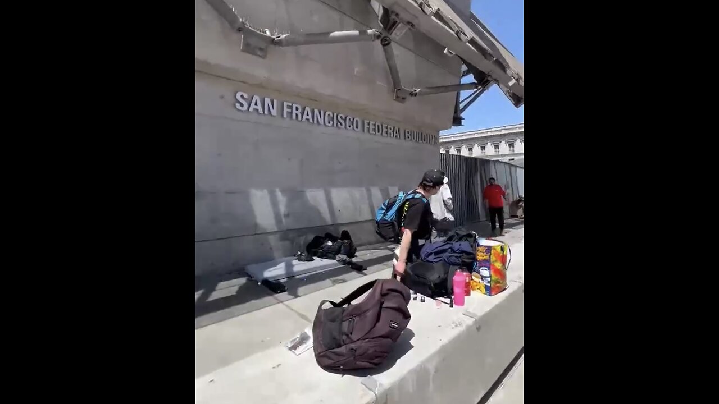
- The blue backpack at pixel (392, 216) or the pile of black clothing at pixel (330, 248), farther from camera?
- the pile of black clothing
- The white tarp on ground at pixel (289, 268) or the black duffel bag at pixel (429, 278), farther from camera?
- the white tarp on ground
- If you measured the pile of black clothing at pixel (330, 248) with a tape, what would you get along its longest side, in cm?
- 70.1 centimeters
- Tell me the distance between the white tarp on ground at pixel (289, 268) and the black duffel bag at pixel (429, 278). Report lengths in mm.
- 1648 millimeters
